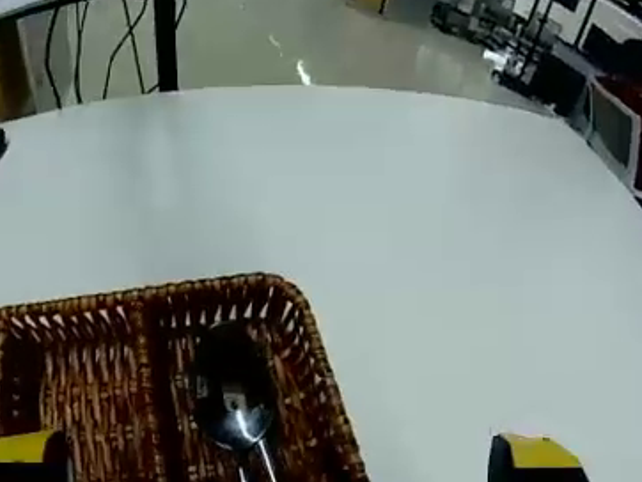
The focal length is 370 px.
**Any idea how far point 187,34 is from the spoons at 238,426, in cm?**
358.3cm

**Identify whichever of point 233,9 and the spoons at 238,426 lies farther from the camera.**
Point 233,9

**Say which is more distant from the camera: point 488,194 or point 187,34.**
Point 187,34

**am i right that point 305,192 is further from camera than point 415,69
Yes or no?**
No

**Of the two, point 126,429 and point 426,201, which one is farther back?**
Point 426,201

